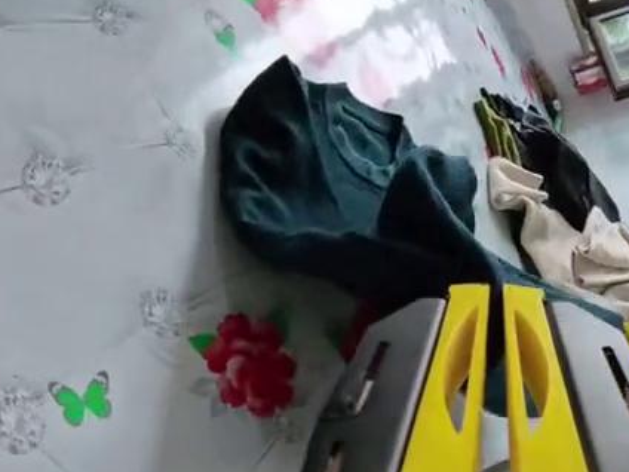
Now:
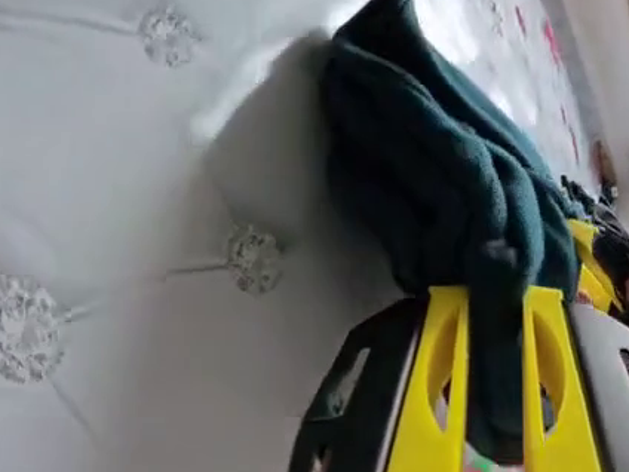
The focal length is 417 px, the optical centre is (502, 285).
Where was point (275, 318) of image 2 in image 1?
[202, 180]
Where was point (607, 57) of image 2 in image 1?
out of view
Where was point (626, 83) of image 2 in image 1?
out of view
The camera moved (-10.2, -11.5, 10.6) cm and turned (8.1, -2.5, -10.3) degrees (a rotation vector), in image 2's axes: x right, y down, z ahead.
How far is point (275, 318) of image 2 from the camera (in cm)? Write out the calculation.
Match in image 1: (202, 180)
Lens distortion: too large to triangulate
Estimated depth ~ 23.5 cm
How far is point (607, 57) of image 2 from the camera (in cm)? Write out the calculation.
Match in image 1: out of view, so can't triangulate
Estimated depth ~ 207.9 cm
